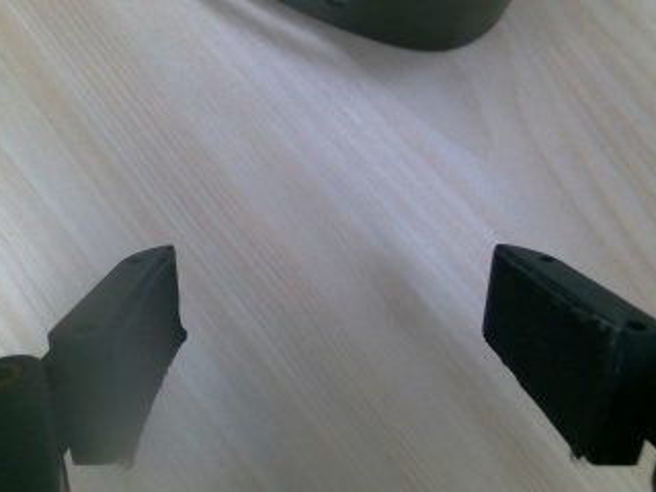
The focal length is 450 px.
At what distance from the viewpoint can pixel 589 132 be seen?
15.4 centimetres

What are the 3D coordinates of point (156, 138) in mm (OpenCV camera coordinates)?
(-61, -38, 153)

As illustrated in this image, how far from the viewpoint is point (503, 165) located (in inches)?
6.09

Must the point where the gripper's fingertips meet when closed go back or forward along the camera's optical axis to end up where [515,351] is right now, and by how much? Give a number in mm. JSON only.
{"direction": "back", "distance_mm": 22}

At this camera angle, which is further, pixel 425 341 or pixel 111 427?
pixel 425 341

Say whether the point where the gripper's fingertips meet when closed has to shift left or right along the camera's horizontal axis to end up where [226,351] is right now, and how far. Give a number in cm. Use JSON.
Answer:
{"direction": "left", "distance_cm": 3.6}

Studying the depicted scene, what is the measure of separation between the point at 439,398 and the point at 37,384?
0.131 metres

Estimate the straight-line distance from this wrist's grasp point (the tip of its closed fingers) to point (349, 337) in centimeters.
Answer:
5.1

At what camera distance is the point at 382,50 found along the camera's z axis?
6.01 inches

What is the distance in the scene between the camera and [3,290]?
15.5 centimetres

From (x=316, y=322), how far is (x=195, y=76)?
0.096 meters

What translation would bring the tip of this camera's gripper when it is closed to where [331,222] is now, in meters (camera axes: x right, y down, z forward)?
(0.001, -0.015, 0.042)

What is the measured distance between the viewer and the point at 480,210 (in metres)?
0.155

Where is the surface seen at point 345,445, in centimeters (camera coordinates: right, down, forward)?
(0.6, 7.1, 15.8)

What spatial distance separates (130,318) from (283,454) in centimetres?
10.9

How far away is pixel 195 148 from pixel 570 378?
12.9 cm

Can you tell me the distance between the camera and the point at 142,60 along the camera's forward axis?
15.2 cm

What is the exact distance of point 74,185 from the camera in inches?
6.05

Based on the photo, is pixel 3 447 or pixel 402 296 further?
pixel 402 296

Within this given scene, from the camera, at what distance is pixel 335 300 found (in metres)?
0.156

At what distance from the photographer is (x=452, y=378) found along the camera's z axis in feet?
0.517

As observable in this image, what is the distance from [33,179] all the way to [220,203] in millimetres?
70

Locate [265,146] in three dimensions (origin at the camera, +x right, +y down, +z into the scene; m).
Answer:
(-0.022, -0.035, 0.154)

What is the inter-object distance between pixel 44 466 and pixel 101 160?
13.0cm
